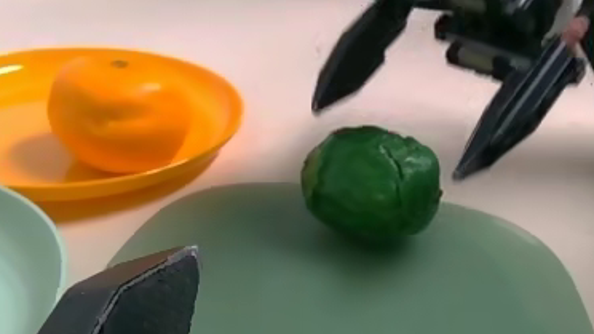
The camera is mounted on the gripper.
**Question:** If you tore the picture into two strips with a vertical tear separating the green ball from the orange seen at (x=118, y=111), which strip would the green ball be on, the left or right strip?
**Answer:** right

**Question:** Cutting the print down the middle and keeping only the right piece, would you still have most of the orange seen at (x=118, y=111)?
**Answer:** no

